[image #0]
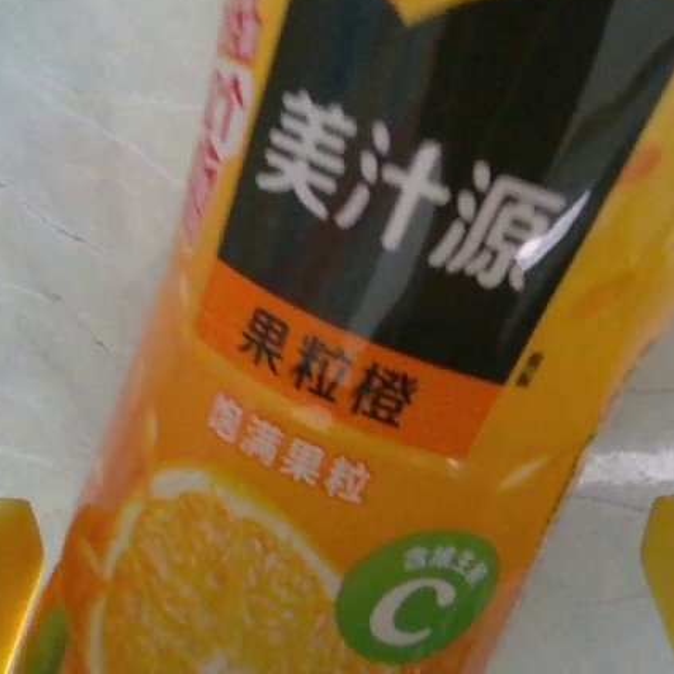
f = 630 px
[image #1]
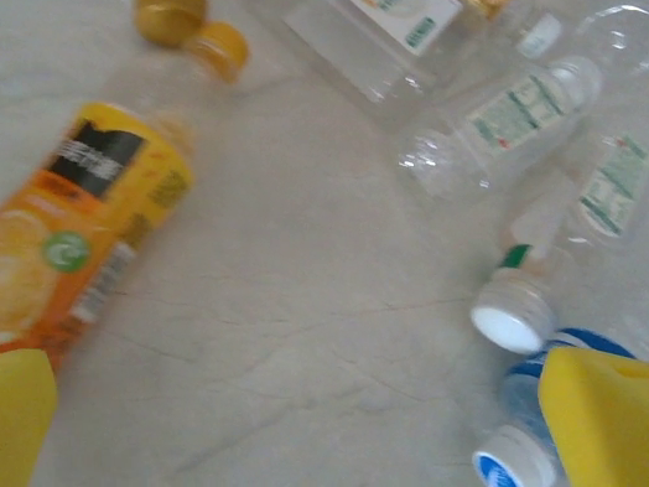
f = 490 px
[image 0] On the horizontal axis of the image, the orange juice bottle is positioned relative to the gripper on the right.
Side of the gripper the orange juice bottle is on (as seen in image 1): left
